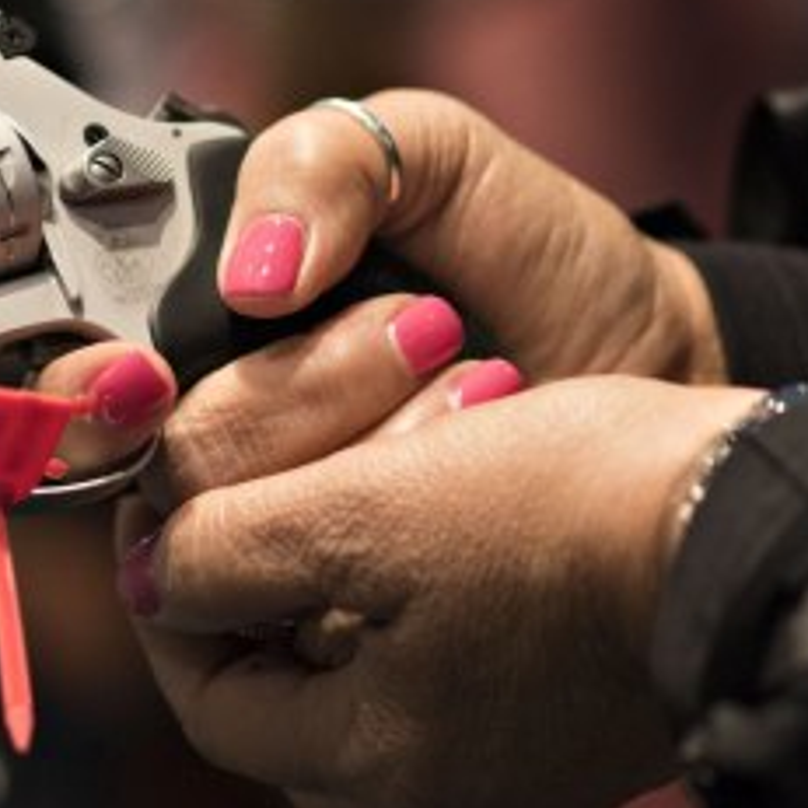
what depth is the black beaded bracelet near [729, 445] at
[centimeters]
It's about 87.6 cm away.
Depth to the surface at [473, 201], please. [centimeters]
Close to 105.7 cm.
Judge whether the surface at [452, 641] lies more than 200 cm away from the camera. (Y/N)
N
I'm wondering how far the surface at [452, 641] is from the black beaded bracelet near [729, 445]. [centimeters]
The distance is about 9.3 cm.
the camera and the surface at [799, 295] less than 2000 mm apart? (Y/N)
Y
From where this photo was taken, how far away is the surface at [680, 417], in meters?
0.895 m from the camera.
